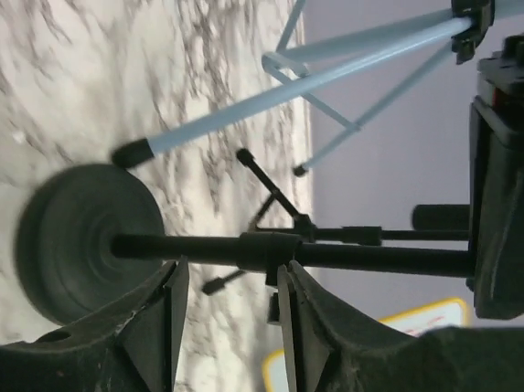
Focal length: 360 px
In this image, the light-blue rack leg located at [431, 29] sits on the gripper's right.
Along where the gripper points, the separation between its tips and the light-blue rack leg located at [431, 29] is 0.234 m.
